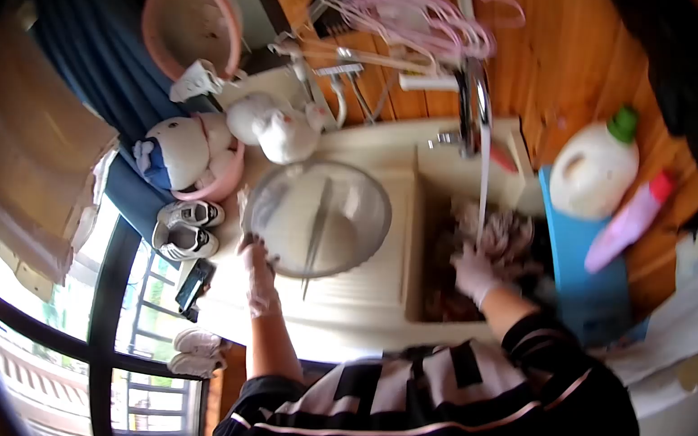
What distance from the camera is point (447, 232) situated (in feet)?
2.432

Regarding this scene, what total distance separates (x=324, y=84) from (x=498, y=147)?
0.530 metres

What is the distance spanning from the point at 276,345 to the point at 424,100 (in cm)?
67.3

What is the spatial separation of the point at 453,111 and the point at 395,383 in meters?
0.688

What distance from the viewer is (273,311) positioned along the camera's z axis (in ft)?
1.482

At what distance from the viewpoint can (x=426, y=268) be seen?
734 millimetres

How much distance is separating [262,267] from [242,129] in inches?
17.75

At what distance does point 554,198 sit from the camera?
45.6 centimetres

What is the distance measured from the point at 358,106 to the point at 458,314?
60.5 centimetres

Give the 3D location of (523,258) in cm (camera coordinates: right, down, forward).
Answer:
(44.4, 11.5, 60.8)

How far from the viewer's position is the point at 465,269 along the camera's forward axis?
22.10 inches

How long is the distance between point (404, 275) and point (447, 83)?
1.384ft

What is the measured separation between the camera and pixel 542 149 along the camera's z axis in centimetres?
50.5

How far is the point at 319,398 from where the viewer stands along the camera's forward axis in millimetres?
234

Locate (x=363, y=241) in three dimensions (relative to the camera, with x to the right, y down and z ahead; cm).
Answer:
(3.2, 5.2, 61.3)

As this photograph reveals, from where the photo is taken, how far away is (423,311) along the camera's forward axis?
2.283ft

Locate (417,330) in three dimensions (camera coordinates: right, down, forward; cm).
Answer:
(12.7, 21.9, 49.2)

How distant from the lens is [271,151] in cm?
72.5
